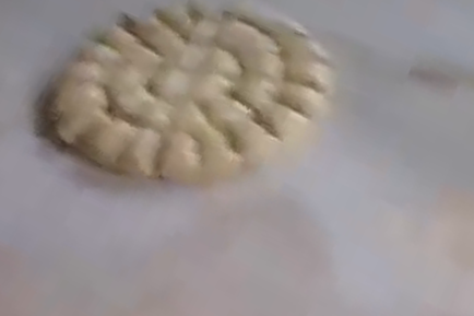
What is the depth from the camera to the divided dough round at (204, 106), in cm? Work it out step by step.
Opposite edges: (54, 75), (321, 119)
True size across the view ≈ 29.7 cm
Size in pixels = √((321 − 54)² + (119 − 75)²) = 271 px
Focal length ≈ 870 px
Depth = focal length × true size / size in pixels = 870 × 29.7 / 271 = 95.3 cm
